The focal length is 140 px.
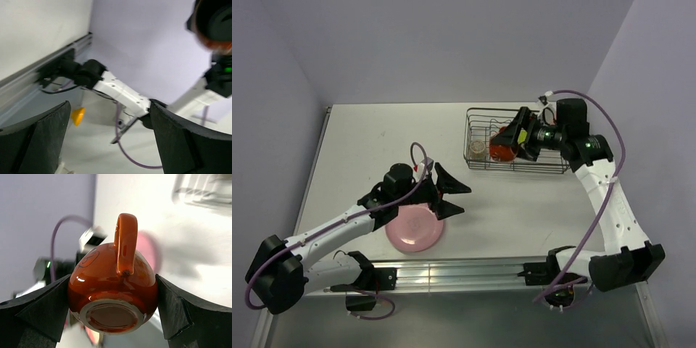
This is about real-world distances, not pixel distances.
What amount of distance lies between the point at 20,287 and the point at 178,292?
34.91 inches

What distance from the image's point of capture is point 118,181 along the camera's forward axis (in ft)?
2.046

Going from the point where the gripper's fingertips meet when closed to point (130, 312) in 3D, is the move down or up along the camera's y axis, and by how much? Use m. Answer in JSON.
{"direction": "down", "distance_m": 0.021}

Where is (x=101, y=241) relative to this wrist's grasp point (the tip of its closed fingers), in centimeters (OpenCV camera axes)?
(-3.9, -6.6, 21.0)

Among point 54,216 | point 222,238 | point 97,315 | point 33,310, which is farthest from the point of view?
point 54,216

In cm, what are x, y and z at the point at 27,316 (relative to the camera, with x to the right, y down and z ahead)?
(-4.8, 3.0, 7.4)

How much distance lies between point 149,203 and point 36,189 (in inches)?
21.16

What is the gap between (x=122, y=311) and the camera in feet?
0.354

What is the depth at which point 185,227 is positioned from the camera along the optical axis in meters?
0.402

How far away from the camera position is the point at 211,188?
13.41 inches

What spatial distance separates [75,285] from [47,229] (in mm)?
746

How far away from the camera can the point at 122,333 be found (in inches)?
4.94

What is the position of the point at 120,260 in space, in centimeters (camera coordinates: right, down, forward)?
(0.1, 0.0, 9.8)

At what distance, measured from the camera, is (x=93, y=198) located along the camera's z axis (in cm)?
82.7

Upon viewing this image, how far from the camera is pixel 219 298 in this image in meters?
0.350

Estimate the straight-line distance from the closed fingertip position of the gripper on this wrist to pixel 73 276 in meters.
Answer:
0.046

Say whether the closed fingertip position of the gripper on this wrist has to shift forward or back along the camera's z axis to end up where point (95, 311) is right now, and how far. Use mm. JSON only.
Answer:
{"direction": "back", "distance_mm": 39}

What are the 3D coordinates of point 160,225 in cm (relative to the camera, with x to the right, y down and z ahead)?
(13.9, -11.3, 46.9)

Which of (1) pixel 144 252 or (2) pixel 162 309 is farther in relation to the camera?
(1) pixel 144 252

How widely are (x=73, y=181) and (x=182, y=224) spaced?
620 millimetres

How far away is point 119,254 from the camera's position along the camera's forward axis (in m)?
0.099

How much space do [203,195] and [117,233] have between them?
35.7cm

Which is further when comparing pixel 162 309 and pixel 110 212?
pixel 110 212

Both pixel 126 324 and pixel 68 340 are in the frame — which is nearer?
pixel 126 324

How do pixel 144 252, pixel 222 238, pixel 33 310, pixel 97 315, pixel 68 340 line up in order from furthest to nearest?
pixel 68 340, pixel 144 252, pixel 222 238, pixel 97 315, pixel 33 310

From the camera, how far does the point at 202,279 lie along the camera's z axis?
0.379 metres

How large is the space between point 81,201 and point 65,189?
100mm
